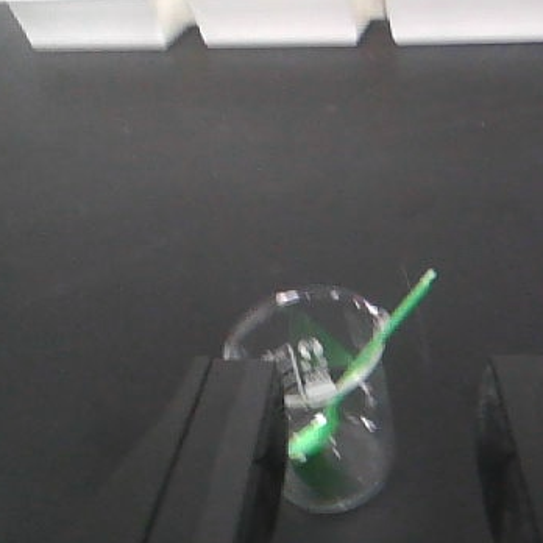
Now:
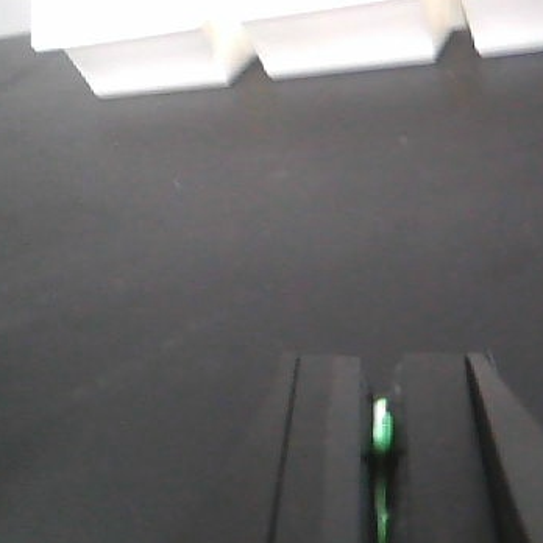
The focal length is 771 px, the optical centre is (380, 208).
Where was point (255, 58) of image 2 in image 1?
[193, 27]
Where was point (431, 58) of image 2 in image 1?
[353, 41]
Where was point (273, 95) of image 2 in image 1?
[209, 61]
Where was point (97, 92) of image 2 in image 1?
[34, 44]
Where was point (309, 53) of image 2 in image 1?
[245, 27]
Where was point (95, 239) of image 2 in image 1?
[50, 171]
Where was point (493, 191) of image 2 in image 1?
[404, 151]
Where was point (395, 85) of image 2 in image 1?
[321, 61]
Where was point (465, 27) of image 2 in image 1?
[384, 18]
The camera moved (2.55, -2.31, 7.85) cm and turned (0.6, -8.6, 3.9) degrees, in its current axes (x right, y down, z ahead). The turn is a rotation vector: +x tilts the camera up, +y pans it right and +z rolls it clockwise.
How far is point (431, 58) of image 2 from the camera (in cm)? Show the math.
In image 1: (353, 41)
Lens distortion: small
Corrected for the turn = (353, 41) rotated by (-0.6, 8.6, -3.9) degrees = (458, 47)
Disparity in x = 458 - 431 = 27 px
Pixels from centre = 458 - 380 = 78 px
Depth = (focal length × move right - pixels from centre × move ahead) / disparity = (771 × 2.55 - 78 × 7.85) / 27 = (1966.05 - 612.3) / 27 = 1353.75 / 27 = 50.1 cm
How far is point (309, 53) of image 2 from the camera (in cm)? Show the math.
In image 1: (245, 27)
Lens distortion: small
Corrected for the turn = (245, 27) rotated by (-0.6, 8.6, -3.9) degrees = (351, 44)
Disparity in x = 351 - 309 = 42 px
Pixels from centre = 351 - 380 = -29 px
Depth = (focal length × move right - pixels from centre × move ahead) / disparity = (771 × 2.55 - (-29) × 7.85) / 42 = (1966.05 - (-227.65)) / 42 = 2193.7 / 42 = 52.2 cm
